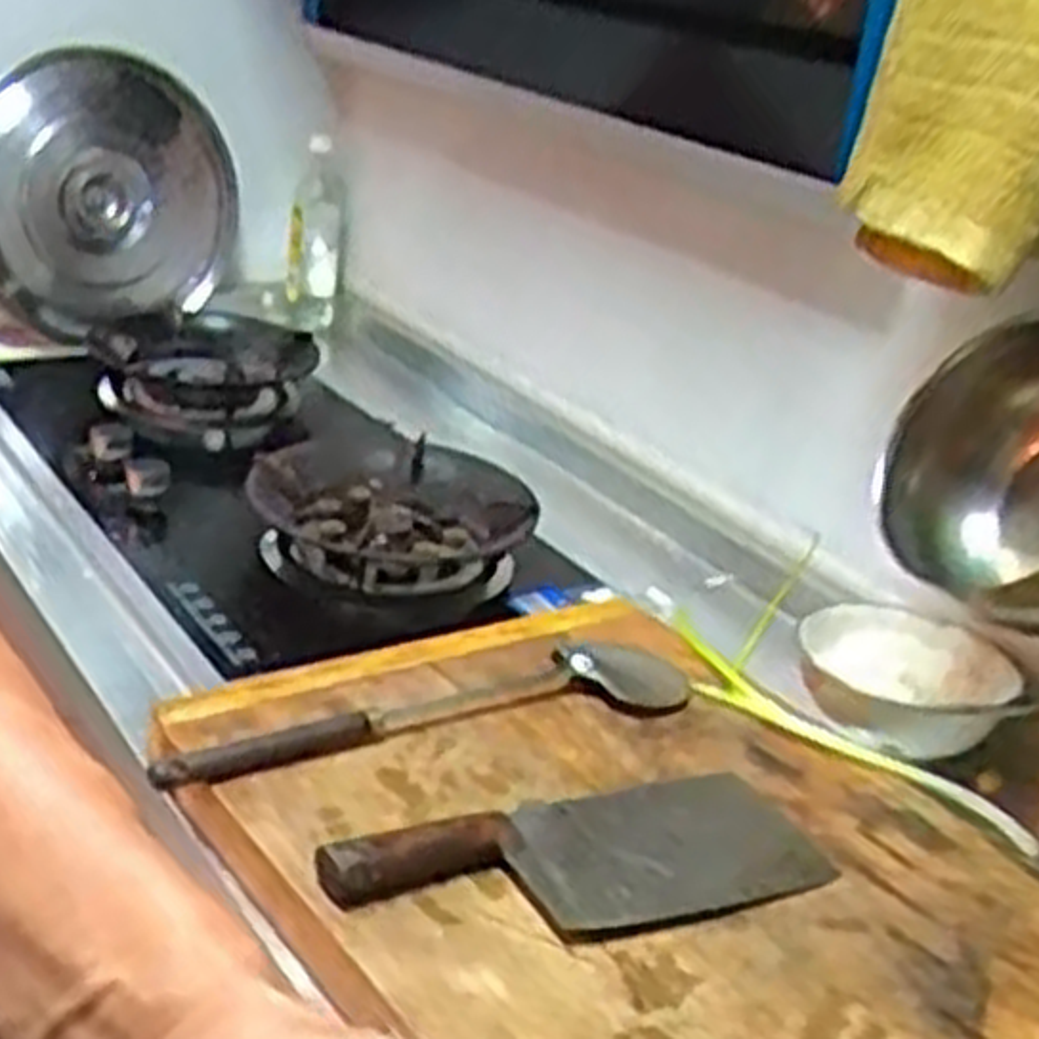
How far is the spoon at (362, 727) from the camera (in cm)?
96.5
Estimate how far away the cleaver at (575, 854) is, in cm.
81.6
